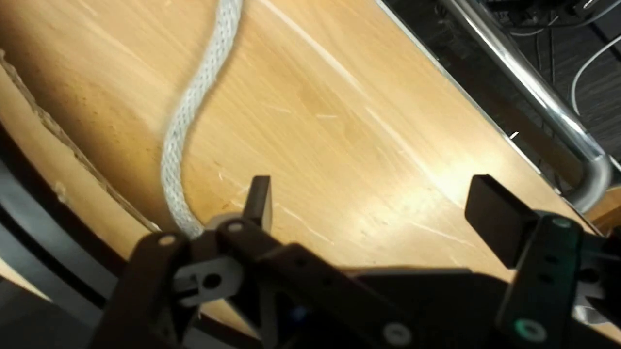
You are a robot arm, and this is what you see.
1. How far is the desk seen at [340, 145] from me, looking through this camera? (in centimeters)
Around 32.7 cm.
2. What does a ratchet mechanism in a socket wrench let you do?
It lets you keep turning a fastener one way by swinging the handle back and forth without taking the socket off.
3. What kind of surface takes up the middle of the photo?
It is a light brown, wood-grained surface with some pale scratches and a shiny reflection.
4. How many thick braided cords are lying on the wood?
Just one
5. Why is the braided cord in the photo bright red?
The braided cord isn't red; it is a whitish grey.
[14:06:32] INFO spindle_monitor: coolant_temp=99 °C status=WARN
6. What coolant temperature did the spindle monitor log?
99 °C
